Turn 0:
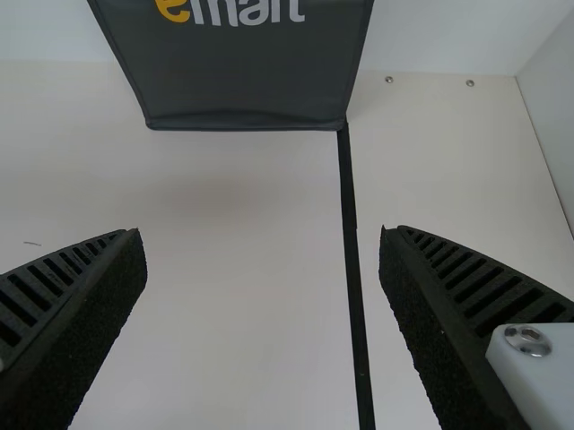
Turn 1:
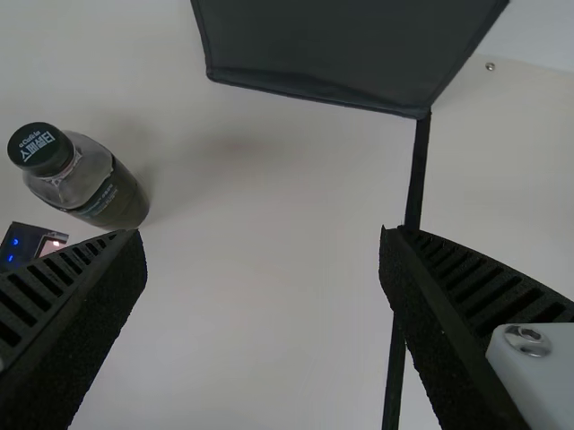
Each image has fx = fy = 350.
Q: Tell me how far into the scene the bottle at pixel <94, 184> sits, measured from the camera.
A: Roughly 29.6 cm.
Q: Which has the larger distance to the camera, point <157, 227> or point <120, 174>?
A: Looks like point <157, 227>.
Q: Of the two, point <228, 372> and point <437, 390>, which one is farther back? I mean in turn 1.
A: Point <228, 372>, it's more distant.
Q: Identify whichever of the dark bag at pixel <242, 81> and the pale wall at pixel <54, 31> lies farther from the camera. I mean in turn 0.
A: The pale wall is more distant.
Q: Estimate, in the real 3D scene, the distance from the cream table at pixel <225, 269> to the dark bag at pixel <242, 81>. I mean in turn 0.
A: ~23.7 cm
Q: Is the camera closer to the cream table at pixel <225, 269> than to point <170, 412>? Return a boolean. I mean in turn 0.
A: false
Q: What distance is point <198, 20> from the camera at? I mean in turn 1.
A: Approximately 38.2 cm.
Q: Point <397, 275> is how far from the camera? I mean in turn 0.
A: I'd estimate 9.9 cm.
